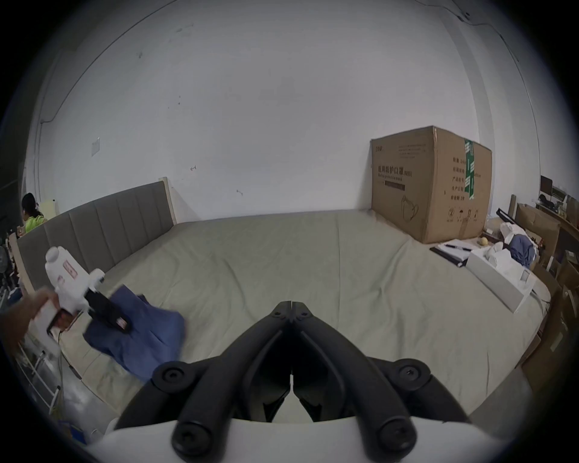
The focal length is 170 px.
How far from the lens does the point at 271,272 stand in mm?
502

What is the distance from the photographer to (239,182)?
3.595ft

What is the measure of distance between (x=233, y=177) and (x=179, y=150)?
1.603 ft

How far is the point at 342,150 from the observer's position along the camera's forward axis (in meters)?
1.016

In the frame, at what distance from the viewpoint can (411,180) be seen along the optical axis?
2.088ft

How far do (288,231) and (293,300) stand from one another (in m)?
0.457

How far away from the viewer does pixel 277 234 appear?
780 millimetres

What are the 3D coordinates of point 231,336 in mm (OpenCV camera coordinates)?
(-115, 210, 290)

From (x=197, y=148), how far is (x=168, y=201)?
458 millimetres

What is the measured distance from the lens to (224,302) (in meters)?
0.386

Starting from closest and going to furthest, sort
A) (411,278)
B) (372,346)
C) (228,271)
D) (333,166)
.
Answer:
(372,346) → (411,278) → (228,271) → (333,166)

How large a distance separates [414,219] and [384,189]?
0.347m

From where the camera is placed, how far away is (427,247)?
0.548 meters

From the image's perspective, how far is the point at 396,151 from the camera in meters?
0.719

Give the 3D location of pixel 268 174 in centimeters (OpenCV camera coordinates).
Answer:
(-13.7, -37.7, 108.0)

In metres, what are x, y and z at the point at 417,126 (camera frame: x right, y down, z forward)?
(0.962, -0.788, 0.887)

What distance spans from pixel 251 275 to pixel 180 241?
1.828ft

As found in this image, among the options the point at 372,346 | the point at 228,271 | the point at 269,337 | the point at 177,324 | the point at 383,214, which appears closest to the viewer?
the point at 269,337

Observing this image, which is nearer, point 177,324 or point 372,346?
point 372,346

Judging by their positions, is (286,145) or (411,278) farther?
(286,145)

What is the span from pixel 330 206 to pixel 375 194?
0.328 metres

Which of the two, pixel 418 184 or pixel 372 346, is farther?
pixel 418 184

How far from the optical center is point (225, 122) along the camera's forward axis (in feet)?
3.102
